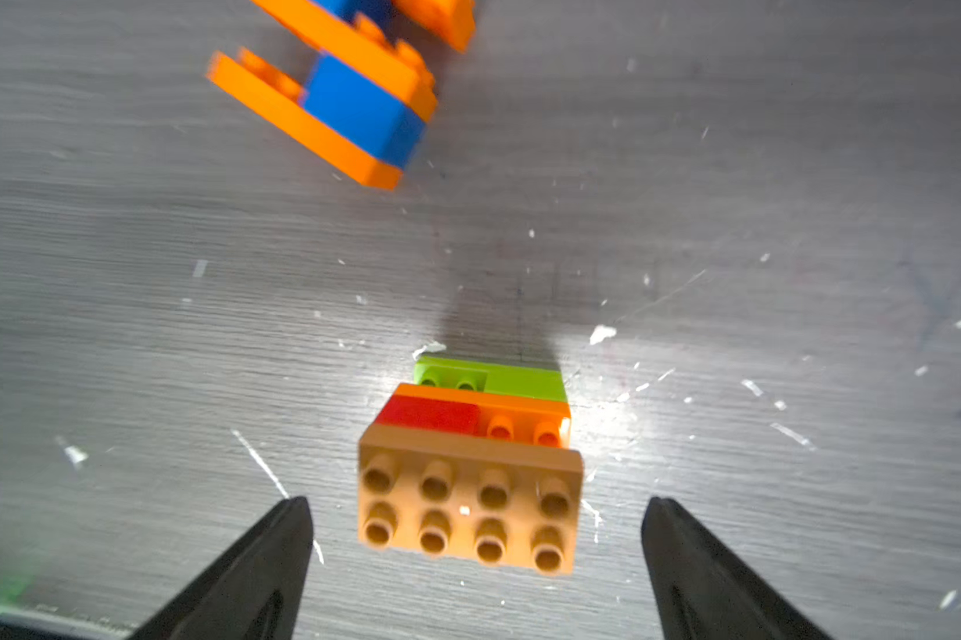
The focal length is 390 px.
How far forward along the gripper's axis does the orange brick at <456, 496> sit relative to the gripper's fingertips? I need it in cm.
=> 1.0 cm
